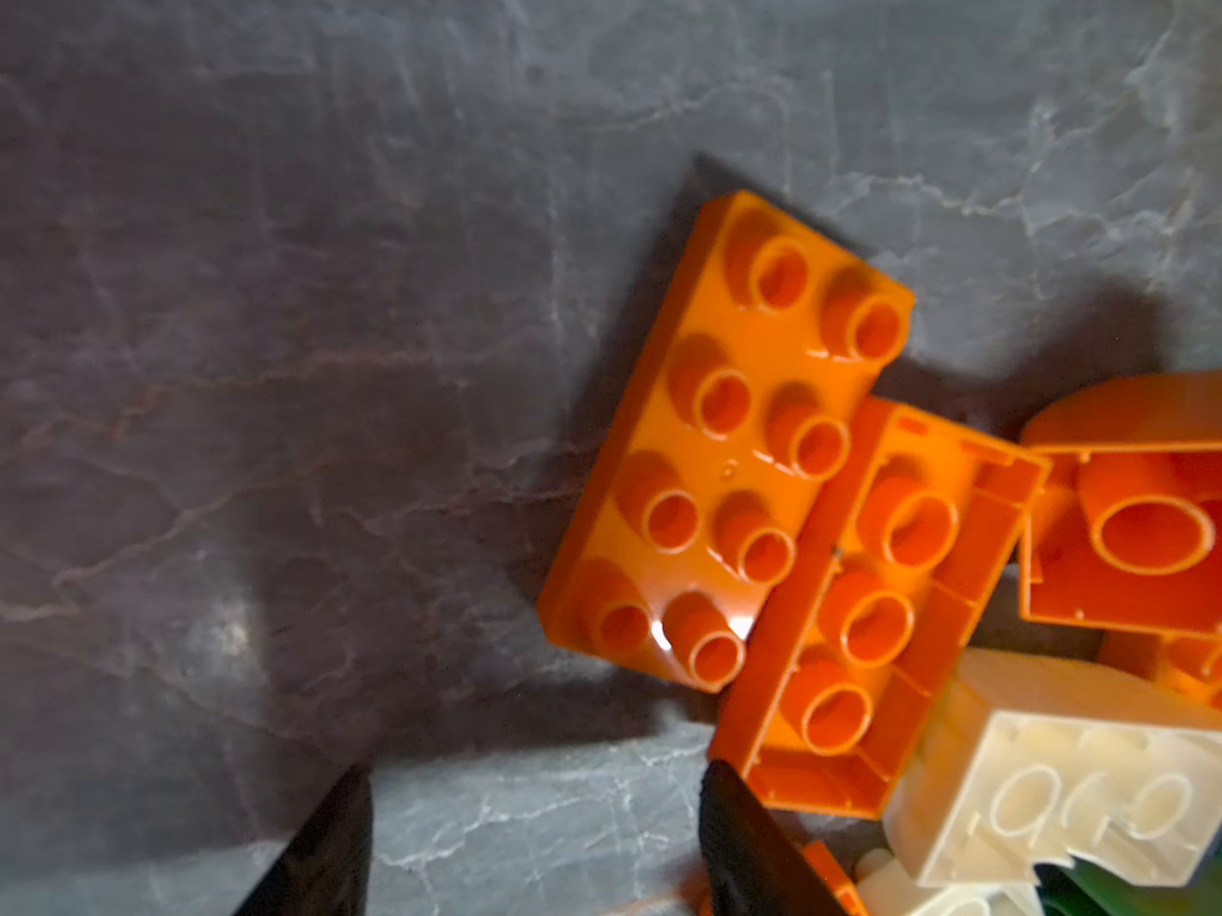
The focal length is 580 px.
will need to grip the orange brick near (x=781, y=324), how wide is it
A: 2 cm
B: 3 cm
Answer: B
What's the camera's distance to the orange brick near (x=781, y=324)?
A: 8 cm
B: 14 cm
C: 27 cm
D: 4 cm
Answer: A
